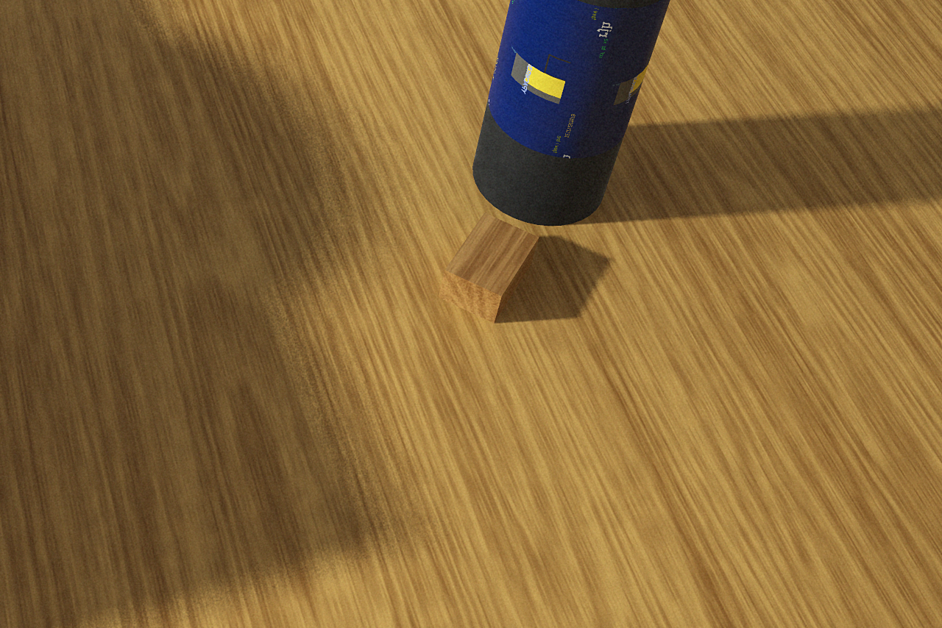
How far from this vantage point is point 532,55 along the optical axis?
515 millimetres

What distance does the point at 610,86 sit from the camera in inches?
20.44

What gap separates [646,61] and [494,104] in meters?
0.066

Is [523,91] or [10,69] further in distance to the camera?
[10,69]

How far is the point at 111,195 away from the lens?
1.783 feet

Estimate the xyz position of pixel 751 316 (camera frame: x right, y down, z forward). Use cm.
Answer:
(11.8, 0.1, 56.0)

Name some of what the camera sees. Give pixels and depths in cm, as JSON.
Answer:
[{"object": "block", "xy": [488, 268], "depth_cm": 53.0}]

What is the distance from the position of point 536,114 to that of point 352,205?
0.292ft

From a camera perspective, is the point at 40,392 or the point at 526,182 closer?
the point at 40,392

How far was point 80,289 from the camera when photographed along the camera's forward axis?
1.671 feet

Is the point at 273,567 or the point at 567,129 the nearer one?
the point at 273,567

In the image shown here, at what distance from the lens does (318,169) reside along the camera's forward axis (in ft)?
1.882

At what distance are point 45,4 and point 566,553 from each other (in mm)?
354

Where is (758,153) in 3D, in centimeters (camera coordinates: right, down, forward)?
(13.6, -7.6, 63.1)

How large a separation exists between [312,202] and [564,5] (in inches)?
5.48

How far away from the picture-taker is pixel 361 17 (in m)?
0.647

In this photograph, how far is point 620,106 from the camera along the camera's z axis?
53.2 centimetres

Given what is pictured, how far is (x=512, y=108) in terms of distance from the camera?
538 mm
